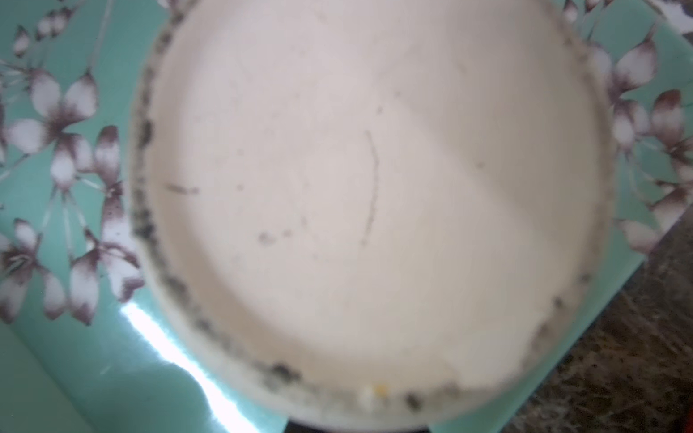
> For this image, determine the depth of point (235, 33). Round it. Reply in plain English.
The distance from the camera to point (235, 33) is 5 centimeters.
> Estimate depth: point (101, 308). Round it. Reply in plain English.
The scene depth at point (101, 308) is 14 centimeters.
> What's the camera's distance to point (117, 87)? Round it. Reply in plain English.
In this image, the depth of point (117, 87) is roughly 15 centimeters.
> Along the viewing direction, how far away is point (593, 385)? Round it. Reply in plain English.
Point (593, 385) has a depth from the camera of 13 centimeters.
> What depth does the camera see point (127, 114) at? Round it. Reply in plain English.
The distance between the lens and point (127, 114) is 15 centimeters.
